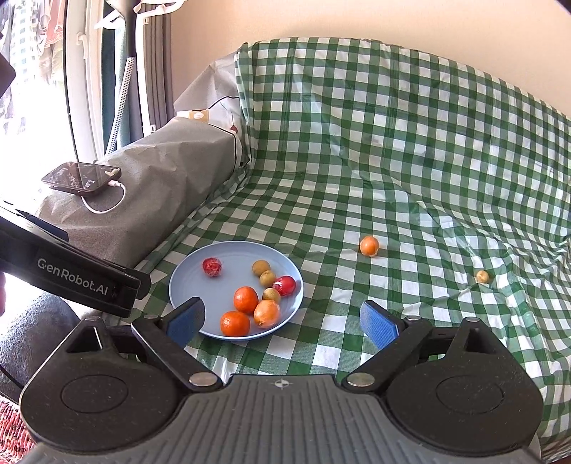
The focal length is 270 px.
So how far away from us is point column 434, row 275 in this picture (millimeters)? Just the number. 449
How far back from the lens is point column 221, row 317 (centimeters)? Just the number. 33.0
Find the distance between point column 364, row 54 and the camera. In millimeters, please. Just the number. 583
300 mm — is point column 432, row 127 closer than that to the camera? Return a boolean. false
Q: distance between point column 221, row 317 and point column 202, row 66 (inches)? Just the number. 38.7
